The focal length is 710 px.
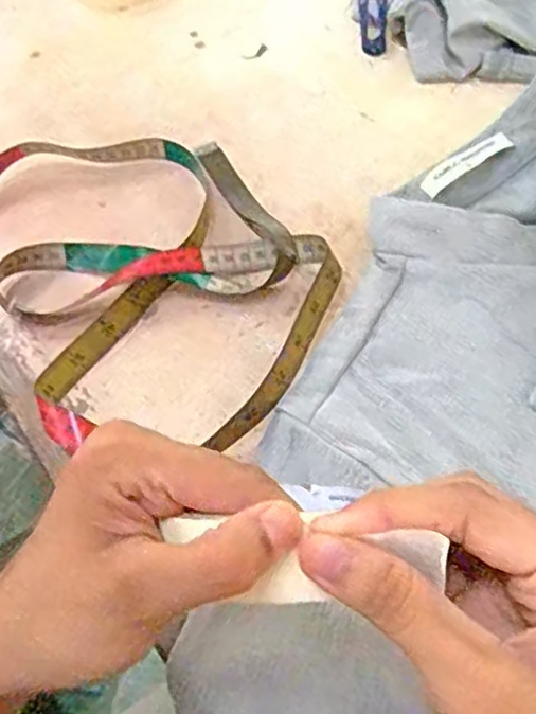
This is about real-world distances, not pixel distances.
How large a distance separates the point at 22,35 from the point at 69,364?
34.3cm

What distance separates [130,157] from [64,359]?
0.17 m

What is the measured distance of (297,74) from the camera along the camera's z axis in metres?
0.55

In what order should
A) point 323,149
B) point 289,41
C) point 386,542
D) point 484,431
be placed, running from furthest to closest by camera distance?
point 289,41, point 323,149, point 484,431, point 386,542

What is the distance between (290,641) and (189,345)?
176mm

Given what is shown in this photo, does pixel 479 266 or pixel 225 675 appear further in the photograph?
pixel 479 266

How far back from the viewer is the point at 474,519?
198 millimetres

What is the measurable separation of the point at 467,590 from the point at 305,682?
0.12m

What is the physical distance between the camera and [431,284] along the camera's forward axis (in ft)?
1.37

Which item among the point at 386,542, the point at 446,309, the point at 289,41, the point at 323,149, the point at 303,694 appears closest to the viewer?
the point at 386,542

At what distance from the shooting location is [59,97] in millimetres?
552

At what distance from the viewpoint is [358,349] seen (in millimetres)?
394

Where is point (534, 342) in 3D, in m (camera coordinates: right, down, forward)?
(0.149, -0.008, 0.394)

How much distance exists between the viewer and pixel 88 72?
571mm

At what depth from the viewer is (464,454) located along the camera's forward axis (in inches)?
14.29

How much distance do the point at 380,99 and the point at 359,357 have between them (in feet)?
0.79

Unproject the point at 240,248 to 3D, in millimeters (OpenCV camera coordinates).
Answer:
(-17, -68, 448)

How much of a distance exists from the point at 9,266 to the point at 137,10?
29.4cm

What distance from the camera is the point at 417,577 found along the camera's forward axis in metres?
0.19

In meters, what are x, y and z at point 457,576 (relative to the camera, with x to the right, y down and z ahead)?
(0.062, 0.072, 0.230)

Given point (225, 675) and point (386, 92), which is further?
point (386, 92)

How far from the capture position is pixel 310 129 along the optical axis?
51.5cm

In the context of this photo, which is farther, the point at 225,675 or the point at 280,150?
the point at 280,150
